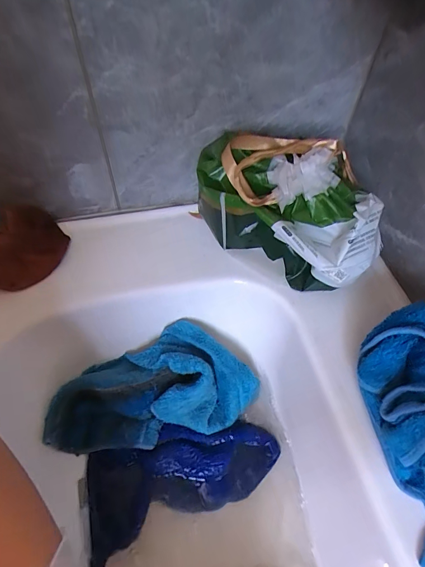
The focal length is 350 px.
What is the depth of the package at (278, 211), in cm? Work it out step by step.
Edges: (198, 211), (382, 211)
True size ≈ 19.0 cm
Apparent size = 382 - 198 = 184 px
Depth = focal length × true size / apparent size = 350 × 19.0 / 184 = 36.1 cm
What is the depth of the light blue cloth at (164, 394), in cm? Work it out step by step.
Edges: (53, 449), (232, 353)
True size ≈ 22.0 cm
Apparent size = √((232 - 53)² + (449 - 353)²) = 203 px
Depth = focal length × true size / apparent size = 350 × 22.0 / 203 = 37.9 cm
